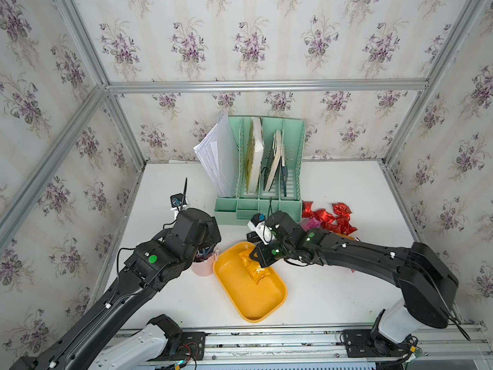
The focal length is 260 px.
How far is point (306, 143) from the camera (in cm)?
121.8
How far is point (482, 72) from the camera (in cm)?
77.9
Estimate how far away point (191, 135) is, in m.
1.160
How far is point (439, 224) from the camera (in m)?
0.961
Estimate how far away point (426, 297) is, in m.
0.432
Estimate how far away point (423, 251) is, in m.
0.470
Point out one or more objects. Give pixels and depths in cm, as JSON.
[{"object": "dark notebooks in organizer", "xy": [276, 160], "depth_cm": 97.7}, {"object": "white paper stack", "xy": [217, 151], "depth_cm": 92.0}, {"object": "aluminium front rail", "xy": [442, 341], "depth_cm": 76.9}, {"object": "white book in organizer", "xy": [256, 144], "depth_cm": 90.9}]
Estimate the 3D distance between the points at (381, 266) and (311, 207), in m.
0.558
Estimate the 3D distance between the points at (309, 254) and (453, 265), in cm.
63.5
